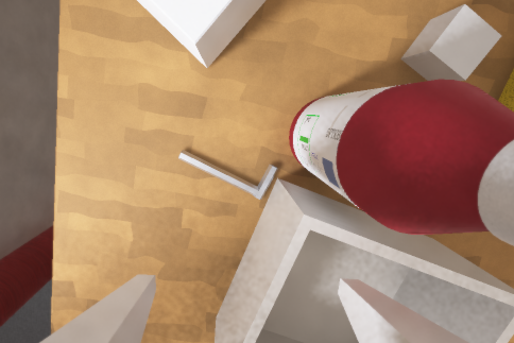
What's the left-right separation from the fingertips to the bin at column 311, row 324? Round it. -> right by 7 centimeters
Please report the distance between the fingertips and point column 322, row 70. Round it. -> about 17 centimeters
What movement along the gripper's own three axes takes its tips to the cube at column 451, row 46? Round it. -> right by 13 centimeters; up by 11 centimeters; forward by 9 centimeters
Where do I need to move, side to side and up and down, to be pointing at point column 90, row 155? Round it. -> left by 11 centimeters; up by 3 centimeters
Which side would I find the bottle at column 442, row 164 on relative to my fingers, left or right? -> right
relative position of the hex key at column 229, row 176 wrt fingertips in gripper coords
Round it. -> left by 1 centimeter; up by 2 centimeters; forward by 12 centimeters
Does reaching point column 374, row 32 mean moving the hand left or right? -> right
